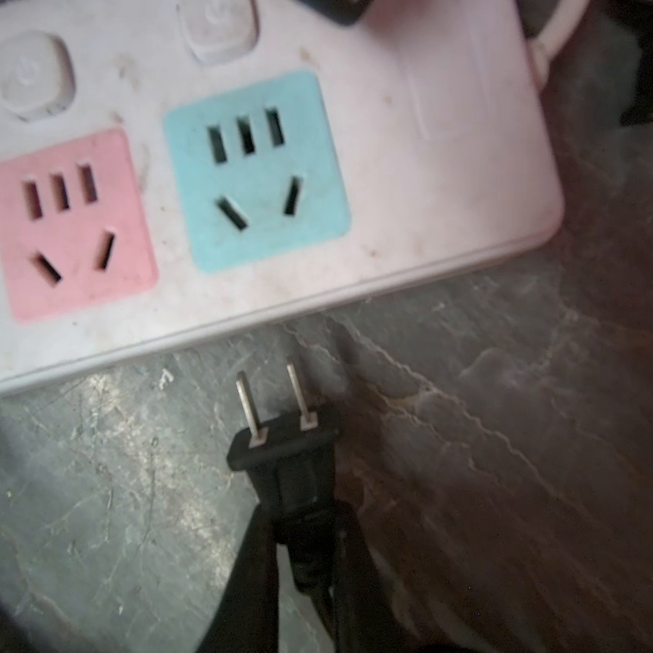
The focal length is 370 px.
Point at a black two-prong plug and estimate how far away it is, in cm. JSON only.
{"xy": [283, 447], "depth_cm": 8.2}
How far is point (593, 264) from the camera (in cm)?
10.3
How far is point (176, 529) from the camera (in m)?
0.11
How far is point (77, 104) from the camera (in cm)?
8.0
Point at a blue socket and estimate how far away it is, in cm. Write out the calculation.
Location: (256, 168)
Opposite edges: (236, 89), (276, 254)
Size in pixels = sqrt((276 - 236)^2 + (254 - 89)^2) = 170 px
True size ≈ 3.4 cm
Distance from the camera = focal length * true size / size in pixels = 370 * 3.4 / 170 = 7.4 cm
